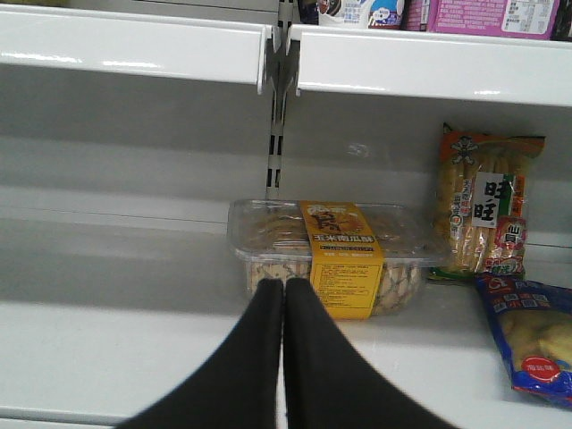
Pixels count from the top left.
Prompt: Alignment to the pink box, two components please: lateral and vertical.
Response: 0.151 m to the right; 0.078 m up

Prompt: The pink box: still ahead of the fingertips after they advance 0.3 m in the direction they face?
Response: no

